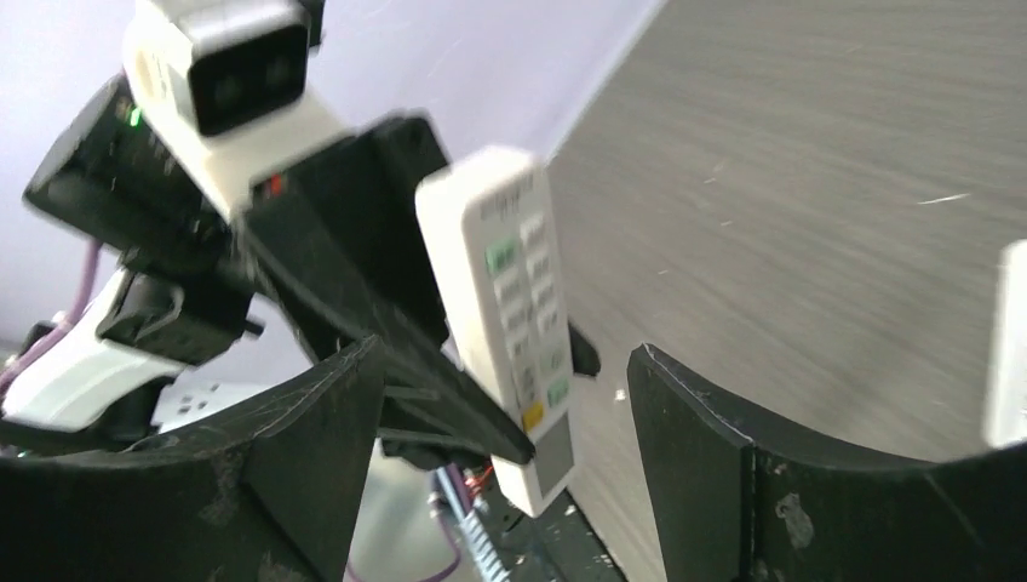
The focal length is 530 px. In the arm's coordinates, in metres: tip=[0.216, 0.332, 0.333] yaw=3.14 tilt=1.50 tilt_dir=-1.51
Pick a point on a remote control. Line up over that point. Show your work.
Remote control: at (482, 199)
Spot straight below the gripper: (842, 515)
Error right in the picture ≈ 0.020 m (measured in the arm's xy plane; from this camera angle, the point appears left of the landing spot)
Error up in the picture ≈ 0.027 m
Picture right, in the arm's axes = (cos(yaw), sin(yaw)) = (cos(3.14), sin(3.14)) = (-1.000, 0.002)
Picture up, in the arm's axes = (-sin(yaw), cos(yaw)) = (-0.002, -1.000)
Move = error right × picture right + error up × picture up = 0.020 × (-1.000, 0.002) + 0.027 × (-0.002, -1.000) = (-0.020, -0.027) m
New position = tip + move = (0.216, 0.332) + (-0.020, -0.027) = (0.196, 0.305) m
Distance to move = √((-0.020)² + (-0.027)²) = 0.034 m
Already lined up (within 0.02 m)? 0.034 ≥ 0.02, so no
